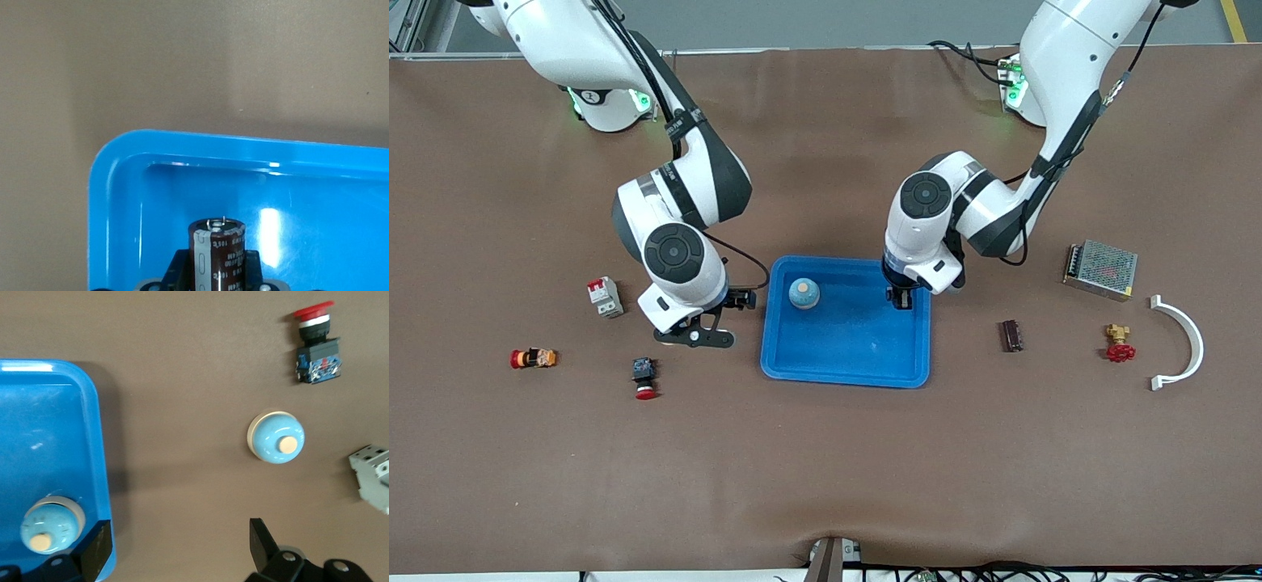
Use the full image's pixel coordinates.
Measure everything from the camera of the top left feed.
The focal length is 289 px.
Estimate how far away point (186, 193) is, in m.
0.206
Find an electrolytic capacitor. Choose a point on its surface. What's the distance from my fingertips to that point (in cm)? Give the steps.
Where the fingertips would meet: pixel (216, 278), depth ≈ 16.4 cm
Electrolytic capacitor: pixel (218, 249), depth ≈ 13.7 cm
Forward = object depth − fingertip depth = 13.7 − 16.4 = -2.7 cm
Right of the fingertips ≈ 0.3 cm
Down from the fingertips ≈ -2.4 cm
Total distance = √(forward² + right² + down²) = √((-2.7)² + 0.3² + (-2.4)²) = 3.6 cm
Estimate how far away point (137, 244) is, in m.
0.209
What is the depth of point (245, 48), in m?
0.195
